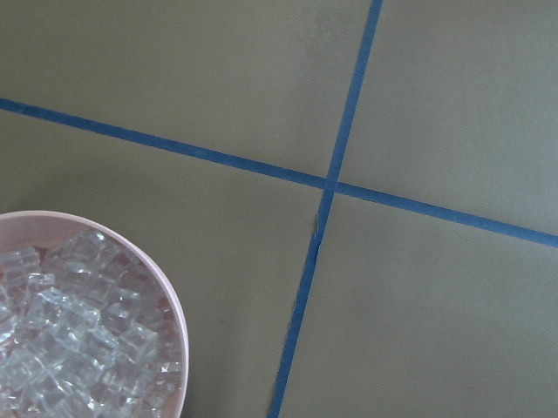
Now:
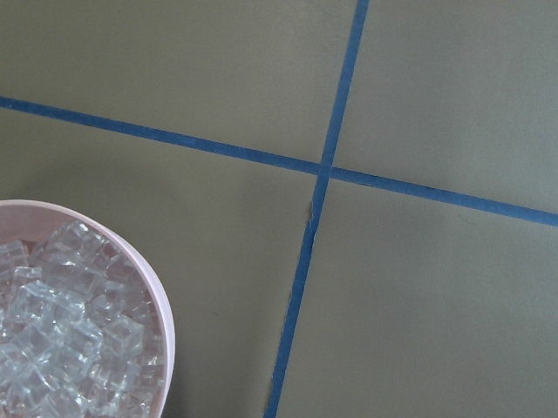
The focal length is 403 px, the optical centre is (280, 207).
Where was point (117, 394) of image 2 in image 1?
[128, 399]
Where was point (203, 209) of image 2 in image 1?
[212, 219]
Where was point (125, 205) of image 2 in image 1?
[135, 212]
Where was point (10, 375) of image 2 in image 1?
[24, 381]
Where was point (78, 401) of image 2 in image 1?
[90, 405]
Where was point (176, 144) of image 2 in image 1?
[187, 155]
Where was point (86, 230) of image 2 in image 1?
[102, 239]
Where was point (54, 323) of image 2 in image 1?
[69, 330]
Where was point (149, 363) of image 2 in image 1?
[163, 370]
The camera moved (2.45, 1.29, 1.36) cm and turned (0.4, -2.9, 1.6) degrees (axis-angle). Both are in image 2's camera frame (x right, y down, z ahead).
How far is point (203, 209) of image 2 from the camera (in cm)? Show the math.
Same point in image 1: (212, 219)
Lens distortion: small
With the camera's turn undone = (212, 219) rotated by (-0.4, 2.9, -1.6) degrees = (233, 223)
Disparity in x = 233 − 203 = 30 px
Pixels from centre = 233 − 280 = -47 px
Depth = (focal length × move right − pixels from centre × move ahead) / disparity = (403 × 2.45 − (-47) × 1.36) / 30 = (987.35 − (-63.92)) / 30 = 1051.27 / 30 = 35.0 cm
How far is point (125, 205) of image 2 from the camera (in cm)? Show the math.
Same point in image 1: (135, 212)
Lens distortion: small
With the camera's turn undone = (135, 212) rotated by (-0.4, 2.9, -1.6) degrees = (158, 218)
Disparity in x = 158 − 125 = 33 px
Pixels from centre = 158 − 280 = -122 px
Depth = (focal length × move right − pixels from centre × move ahead) / disparity = (403 × 2.45 − (-122) × 1.36) / 33 = (987.35 − (-165.92)) / 33 = 1153.27 / 33 = 34.9 cm
